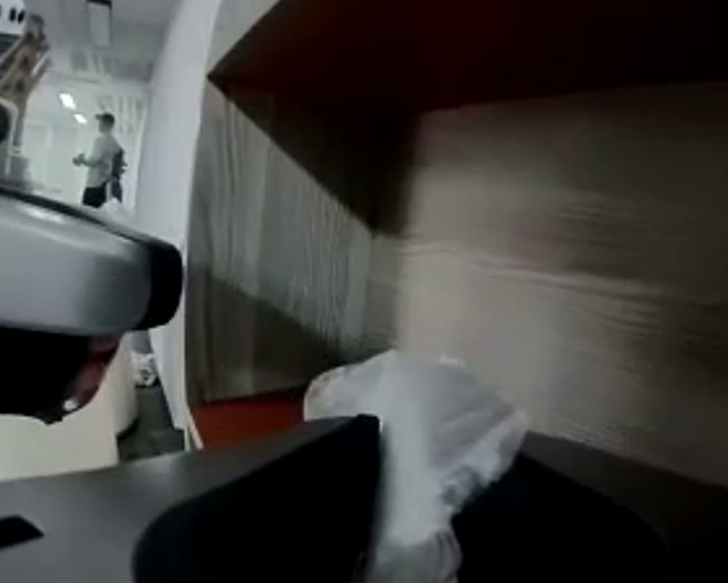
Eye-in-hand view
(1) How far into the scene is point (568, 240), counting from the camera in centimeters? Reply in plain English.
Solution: From the viewpoint of this photo, point (568, 240) is 16.6 cm away.
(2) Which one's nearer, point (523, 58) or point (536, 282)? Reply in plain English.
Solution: Of the two, point (523, 58) and point (536, 282), the one nearest the camera is point (523, 58).
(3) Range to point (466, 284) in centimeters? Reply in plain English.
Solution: The depth at point (466, 284) is 22.2 cm.
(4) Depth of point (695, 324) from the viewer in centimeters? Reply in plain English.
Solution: Measured from the camera, point (695, 324) is 12.2 cm away.
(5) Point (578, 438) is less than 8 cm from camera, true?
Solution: no
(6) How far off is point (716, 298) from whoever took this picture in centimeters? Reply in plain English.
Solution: As far as I can tell, point (716, 298) is 11.4 cm from the camera.
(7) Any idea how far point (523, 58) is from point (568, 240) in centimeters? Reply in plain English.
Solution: The straight-line distance between point (523, 58) and point (568, 240) is 8.6 cm.
